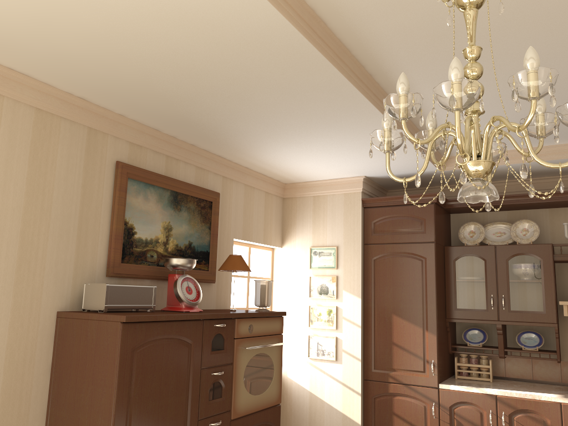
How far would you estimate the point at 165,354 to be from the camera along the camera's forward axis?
2.54 m

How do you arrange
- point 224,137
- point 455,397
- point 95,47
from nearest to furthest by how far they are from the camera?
point 95,47, point 224,137, point 455,397

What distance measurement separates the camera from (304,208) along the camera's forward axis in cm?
453

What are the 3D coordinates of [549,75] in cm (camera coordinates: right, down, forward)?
(56, -29, 103)

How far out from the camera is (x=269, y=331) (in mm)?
3403

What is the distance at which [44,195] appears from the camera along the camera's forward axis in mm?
2525

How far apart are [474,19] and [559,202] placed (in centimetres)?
303

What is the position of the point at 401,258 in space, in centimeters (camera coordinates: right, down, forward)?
(97, 37, 404)

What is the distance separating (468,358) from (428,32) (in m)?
3.05

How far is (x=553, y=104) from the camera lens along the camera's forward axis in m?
1.08

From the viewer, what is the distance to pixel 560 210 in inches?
159

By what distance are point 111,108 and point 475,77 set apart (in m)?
2.18

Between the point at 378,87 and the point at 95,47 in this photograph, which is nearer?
the point at 95,47

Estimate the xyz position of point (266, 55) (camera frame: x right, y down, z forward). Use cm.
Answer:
(-8, -69, 216)

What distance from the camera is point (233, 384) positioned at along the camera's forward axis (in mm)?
3015

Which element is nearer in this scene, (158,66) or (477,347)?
(158,66)

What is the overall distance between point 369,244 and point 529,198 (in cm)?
131

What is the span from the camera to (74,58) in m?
2.24

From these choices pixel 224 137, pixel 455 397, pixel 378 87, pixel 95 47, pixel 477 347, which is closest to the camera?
pixel 95 47

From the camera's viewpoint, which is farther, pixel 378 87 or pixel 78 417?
pixel 378 87

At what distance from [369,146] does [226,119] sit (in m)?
1.04

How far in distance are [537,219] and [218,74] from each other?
10.1 feet

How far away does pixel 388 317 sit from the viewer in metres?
4.01
